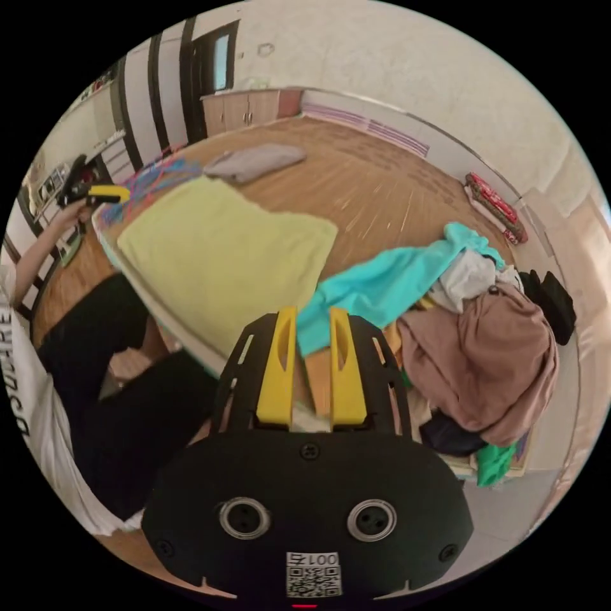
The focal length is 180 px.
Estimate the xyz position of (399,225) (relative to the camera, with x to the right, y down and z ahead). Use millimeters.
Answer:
(310, -292, 516)

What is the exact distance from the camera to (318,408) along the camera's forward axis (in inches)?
10.15

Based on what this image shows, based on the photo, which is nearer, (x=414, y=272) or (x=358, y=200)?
(x=414, y=272)

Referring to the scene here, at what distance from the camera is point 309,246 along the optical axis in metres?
0.360

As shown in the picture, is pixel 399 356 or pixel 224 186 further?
pixel 224 186

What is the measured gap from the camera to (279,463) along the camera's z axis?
41 mm

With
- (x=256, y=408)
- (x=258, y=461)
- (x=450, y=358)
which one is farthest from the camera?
(x=450, y=358)

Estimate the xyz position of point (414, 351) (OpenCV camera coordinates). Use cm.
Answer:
(18.2, 6.7, 27.0)

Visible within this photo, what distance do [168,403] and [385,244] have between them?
631 mm

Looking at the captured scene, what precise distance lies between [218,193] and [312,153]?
0.607m

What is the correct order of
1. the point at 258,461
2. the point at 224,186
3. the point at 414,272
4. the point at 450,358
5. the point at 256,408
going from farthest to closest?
the point at 224,186 → the point at 414,272 → the point at 450,358 → the point at 256,408 → the point at 258,461

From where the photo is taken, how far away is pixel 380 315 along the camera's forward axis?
290 millimetres

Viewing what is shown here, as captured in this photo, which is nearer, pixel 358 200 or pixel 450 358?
pixel 450 358

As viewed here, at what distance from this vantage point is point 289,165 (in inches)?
23.45

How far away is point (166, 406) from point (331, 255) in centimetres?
46.7

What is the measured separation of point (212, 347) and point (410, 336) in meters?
0.344

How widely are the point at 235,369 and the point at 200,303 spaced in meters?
0.284

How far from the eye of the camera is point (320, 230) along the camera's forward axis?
0.383 metres

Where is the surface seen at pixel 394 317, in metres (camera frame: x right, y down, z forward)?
(0.153, 0.009, 0.291)

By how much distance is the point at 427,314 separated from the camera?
291 mm

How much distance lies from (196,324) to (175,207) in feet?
1.237

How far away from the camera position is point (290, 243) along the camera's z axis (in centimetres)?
36.3

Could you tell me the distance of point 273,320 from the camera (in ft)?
0.337
